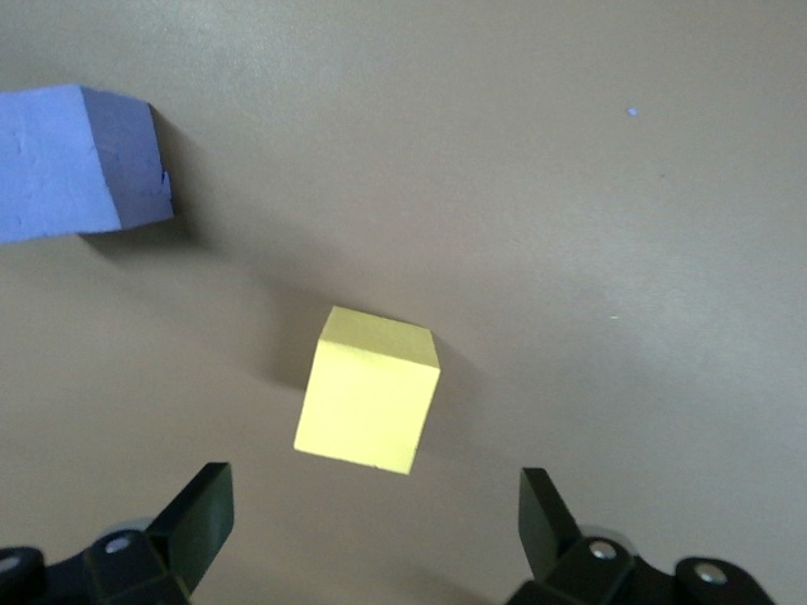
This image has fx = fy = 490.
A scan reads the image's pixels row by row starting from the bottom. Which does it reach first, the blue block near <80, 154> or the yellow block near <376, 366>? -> the yellow block
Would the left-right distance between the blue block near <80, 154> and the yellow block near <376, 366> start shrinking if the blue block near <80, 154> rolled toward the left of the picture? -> no
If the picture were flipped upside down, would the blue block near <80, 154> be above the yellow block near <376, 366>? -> no
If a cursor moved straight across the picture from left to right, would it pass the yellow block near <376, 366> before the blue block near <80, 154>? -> no
